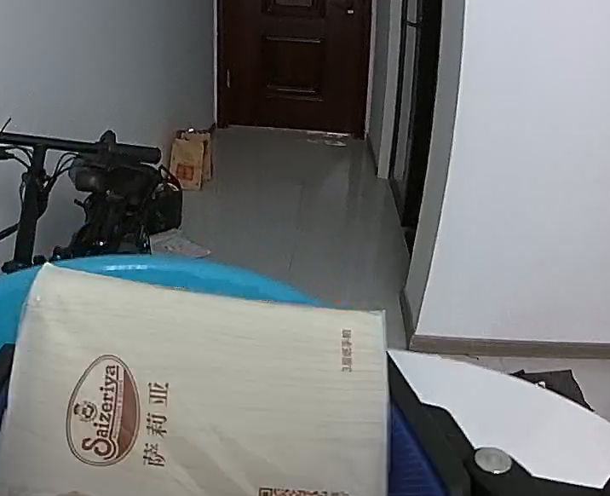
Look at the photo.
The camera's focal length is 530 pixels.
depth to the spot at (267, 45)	390.1 cm
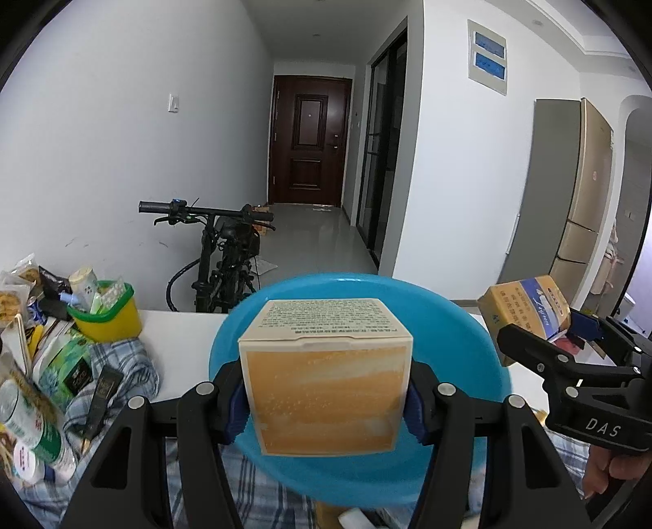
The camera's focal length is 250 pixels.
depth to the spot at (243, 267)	144.9 cm
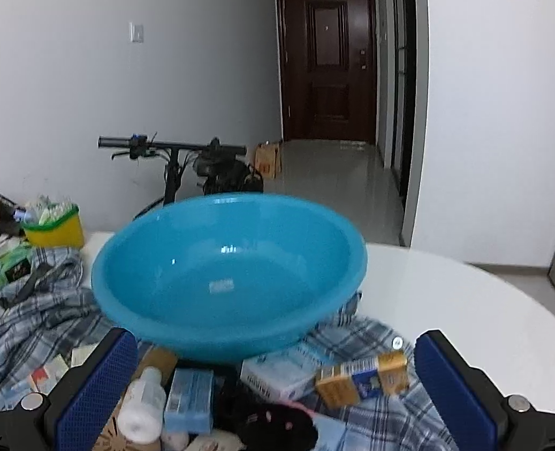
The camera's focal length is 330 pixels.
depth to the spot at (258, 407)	23.0 cm
